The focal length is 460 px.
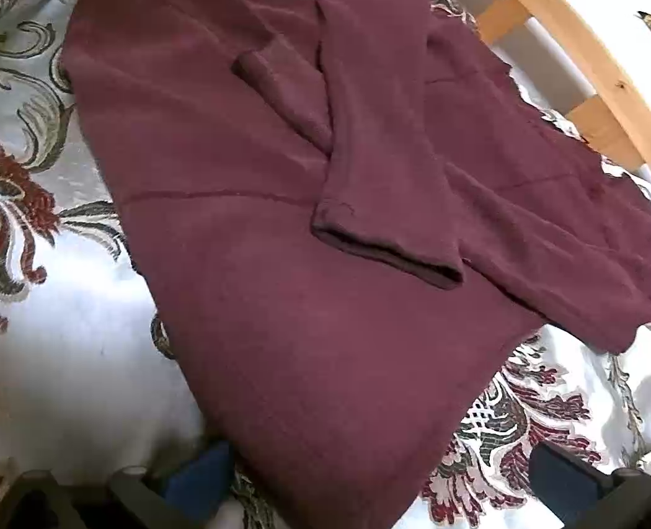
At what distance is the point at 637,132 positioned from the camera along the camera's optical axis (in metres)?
0.503

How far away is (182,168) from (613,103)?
576mm

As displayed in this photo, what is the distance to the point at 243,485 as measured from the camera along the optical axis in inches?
5.24

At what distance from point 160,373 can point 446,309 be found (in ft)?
0.528

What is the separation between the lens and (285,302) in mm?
178

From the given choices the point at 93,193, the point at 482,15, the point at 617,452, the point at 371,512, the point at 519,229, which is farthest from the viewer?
the point at 482,15

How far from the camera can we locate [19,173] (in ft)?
0.444

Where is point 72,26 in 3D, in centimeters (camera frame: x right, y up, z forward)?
(-13.5, 12.9, 19.2)

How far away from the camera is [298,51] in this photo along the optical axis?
329 millimetres

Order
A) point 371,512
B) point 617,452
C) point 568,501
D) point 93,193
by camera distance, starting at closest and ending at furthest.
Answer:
point 568,501 → point 371,512 → point 93,193 → point 617,452

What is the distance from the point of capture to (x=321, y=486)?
134 mm

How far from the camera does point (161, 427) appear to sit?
0.125 m

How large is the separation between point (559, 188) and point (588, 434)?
25.0cm

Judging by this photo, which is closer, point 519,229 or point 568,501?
point 568,501

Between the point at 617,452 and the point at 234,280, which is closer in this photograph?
the point at 234,280

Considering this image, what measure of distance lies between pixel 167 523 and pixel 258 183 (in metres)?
0.172

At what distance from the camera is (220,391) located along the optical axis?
0.143 meters

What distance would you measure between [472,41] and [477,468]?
0.482m

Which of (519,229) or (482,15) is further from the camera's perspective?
(482,15)

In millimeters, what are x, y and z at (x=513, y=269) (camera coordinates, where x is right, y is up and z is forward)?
(128, -1, 298)

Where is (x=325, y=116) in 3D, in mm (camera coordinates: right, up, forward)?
(-2, 96, 288)

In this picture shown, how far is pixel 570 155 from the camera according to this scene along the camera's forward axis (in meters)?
0.433

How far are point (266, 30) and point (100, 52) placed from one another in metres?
0.137
